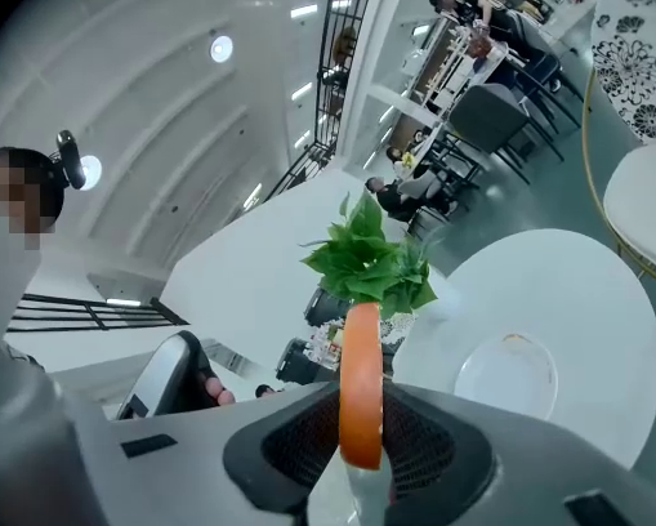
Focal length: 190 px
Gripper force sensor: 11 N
(1) farther from camera: the plate seen at (504, 377) than the spot at (268, 219)? (Y/N)
Solution: N.
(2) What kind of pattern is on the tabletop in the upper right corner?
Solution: A dark floral pattern on white
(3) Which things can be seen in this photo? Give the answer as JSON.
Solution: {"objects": ["gripper", "curved object held in the gripper", "leafy plant", "round table", "plate", "chairs", "people", "railings", "ceiling lights"]}
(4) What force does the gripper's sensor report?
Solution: 11 N
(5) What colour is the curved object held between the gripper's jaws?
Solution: The curved object in the gripper is orange.
